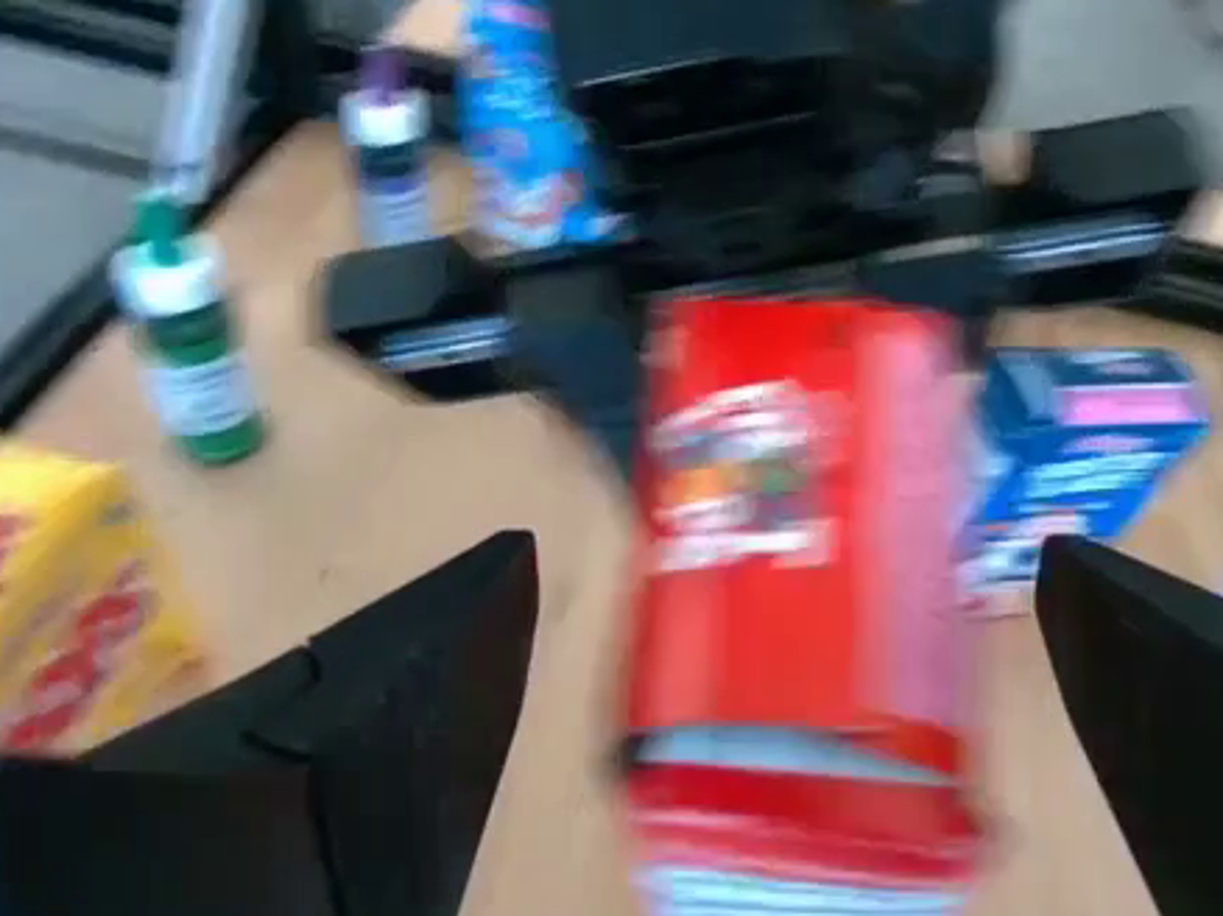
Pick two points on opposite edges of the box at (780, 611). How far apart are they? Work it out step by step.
Real size ≈ 3.6 cm
Endpoints: (638, 611), (959, 611)
Size in the image = 959 - 638 = 321 px
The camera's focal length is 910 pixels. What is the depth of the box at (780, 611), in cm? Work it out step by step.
Distance from the camera = focal length * real size / size in the image = 910 * 3.6 / 321 = 10.2 cm
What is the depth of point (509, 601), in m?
0.093
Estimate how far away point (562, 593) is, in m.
0.360
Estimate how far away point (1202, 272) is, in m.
0.590
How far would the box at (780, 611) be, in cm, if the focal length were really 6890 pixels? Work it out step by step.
Distance from the camera = focal length * real size / size in the image = 6890 * 3.6 / 321 = 77.3 cm
